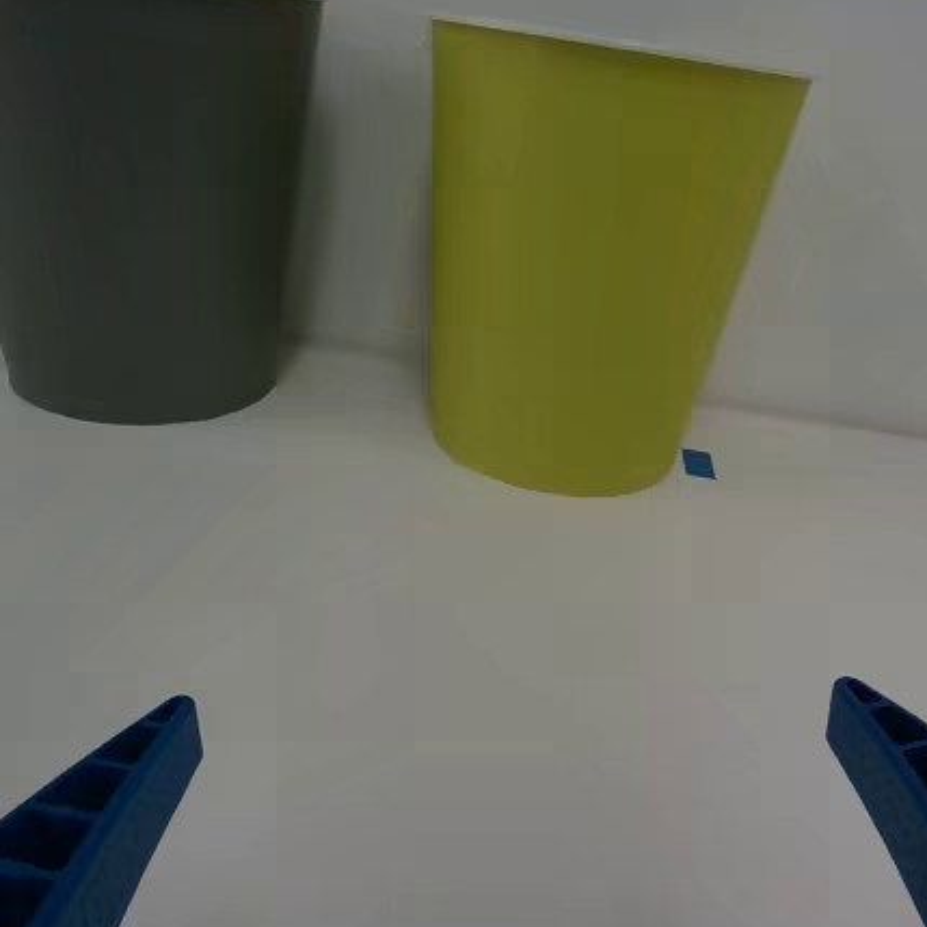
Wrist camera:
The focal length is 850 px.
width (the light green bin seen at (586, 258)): 16.5 cm
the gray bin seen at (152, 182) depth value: 41.3 cm
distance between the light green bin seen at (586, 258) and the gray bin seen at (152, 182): 21.6 cm
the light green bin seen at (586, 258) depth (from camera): 40.4 cm
